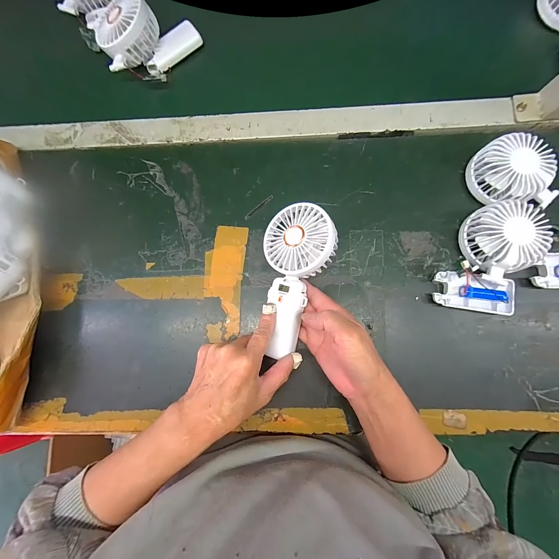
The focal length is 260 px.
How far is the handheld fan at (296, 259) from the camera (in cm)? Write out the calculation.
Opposite edges: (324, 210), (265, 355)
Real span ≈ 18.4 cm
Apparent span = √((324 − 265)² + (355 − 210)²) = 157 px
Distance = focal length × real span / apparent span = 260 × 18.4 / 157 = 30.5 cm
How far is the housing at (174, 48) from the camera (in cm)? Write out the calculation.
Opposite edges: (146, 68), (197, 30)
Real span ≈ 9.6 cm
Apparent span = √((197 − 146)² + (68 − 30)²) = 64 px
Distance = focal length × real span / apparent span = 260 × 9.6 / 64 = 39.0 cm
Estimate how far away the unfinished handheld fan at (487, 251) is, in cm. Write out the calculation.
Opposite edges: (432, 279), (558, 279)
Real span ≈ 15.5 cm
Apparent span = 558 − 432 = 126 px
Distance = focal length × real span / apparent span = 260 × 15.5 / 126 = 32.0 cm
